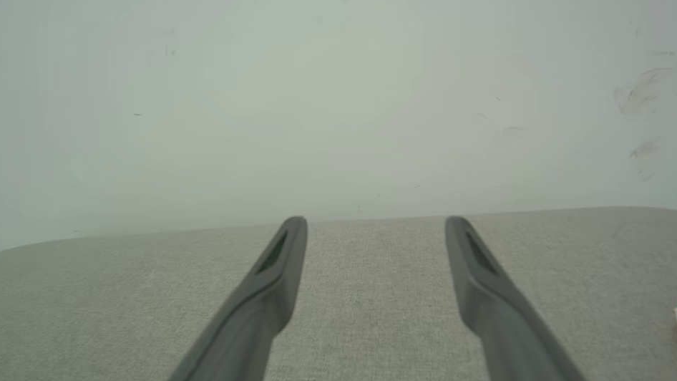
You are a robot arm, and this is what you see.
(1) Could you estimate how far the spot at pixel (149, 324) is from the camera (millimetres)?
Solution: 332 mm
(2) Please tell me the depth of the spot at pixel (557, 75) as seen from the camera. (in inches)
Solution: 19.8 in
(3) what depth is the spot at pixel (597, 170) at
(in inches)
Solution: 21.2 in
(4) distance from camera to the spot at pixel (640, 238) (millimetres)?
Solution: 334 mm
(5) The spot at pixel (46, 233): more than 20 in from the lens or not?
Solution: yes
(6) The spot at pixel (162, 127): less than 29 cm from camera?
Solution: no
